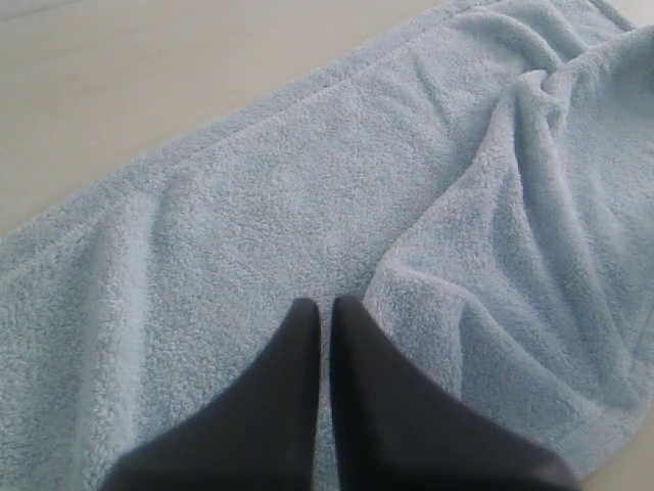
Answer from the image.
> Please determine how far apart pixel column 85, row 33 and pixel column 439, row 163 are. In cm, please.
It comes to 28.4 cm.
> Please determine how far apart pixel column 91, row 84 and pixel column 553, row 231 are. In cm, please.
It comes to 32.8 cm.
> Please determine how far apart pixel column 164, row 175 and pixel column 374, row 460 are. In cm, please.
It comes to 29.2 cm.
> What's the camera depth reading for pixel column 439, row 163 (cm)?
I'd say 36.1 cm.
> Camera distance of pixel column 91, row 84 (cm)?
Depth: 35.7 cm.
